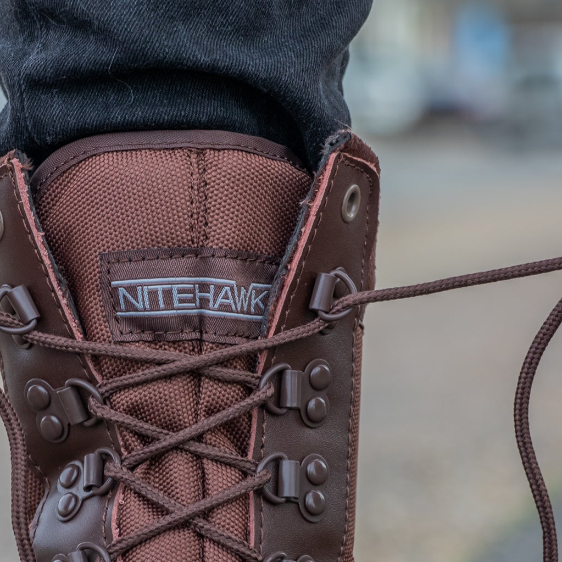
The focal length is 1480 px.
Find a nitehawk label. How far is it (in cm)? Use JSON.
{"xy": [185, 293], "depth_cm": 42.3}
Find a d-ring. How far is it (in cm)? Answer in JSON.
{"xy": [351, 291], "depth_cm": 44.1}
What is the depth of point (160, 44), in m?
0.419
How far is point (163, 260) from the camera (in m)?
0.426
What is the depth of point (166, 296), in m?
0.424
